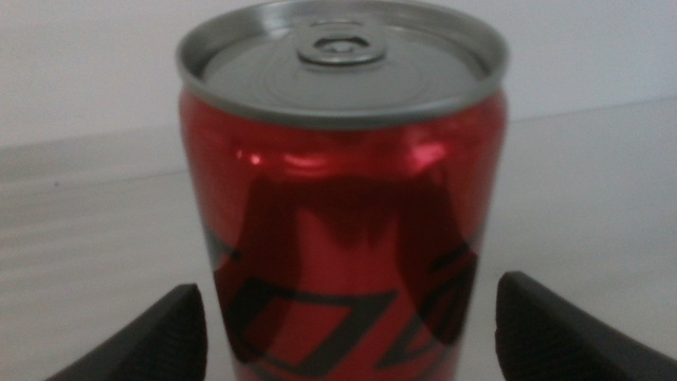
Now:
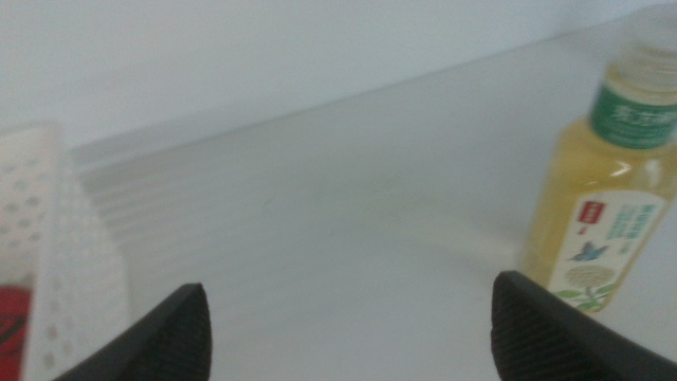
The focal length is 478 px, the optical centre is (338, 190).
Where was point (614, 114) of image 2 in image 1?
out of view
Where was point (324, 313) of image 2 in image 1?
out of view
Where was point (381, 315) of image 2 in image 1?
out of view
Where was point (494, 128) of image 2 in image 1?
[647, 202]
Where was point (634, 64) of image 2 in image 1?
out of view
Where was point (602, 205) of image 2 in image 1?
out of view
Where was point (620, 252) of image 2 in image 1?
out of view
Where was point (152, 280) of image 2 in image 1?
out of view
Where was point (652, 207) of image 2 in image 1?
out of view
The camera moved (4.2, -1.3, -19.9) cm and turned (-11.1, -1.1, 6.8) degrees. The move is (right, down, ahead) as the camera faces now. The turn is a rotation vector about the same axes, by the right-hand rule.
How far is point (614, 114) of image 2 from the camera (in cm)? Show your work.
Match in image 1: out of view, so can't triangulate
Depth ≈ 23.6 cm
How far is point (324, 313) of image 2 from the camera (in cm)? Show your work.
Match in image 1: out of view, so can't triangulate
Depth ≈ 37.5 cm
